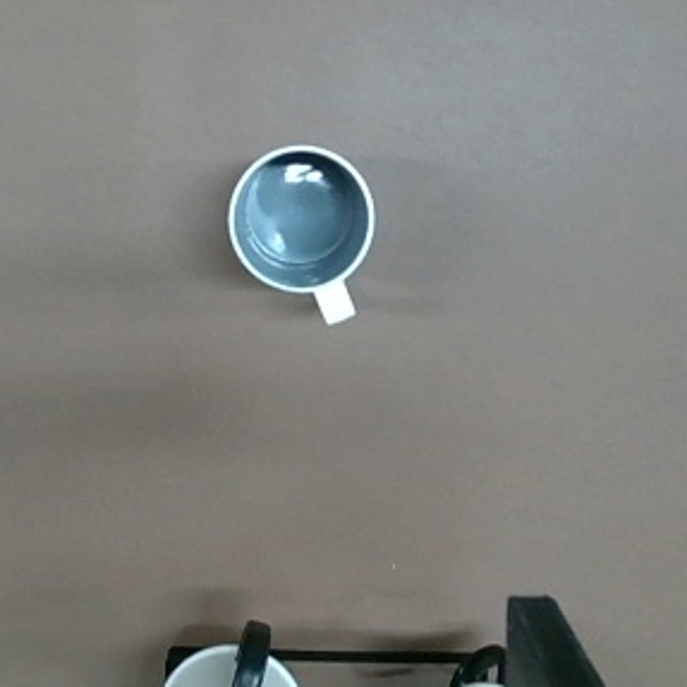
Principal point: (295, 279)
Camera-frame coordinates of the cup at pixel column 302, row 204 (x right, y down, z forward), in millimeters?
(5, -49, 612)

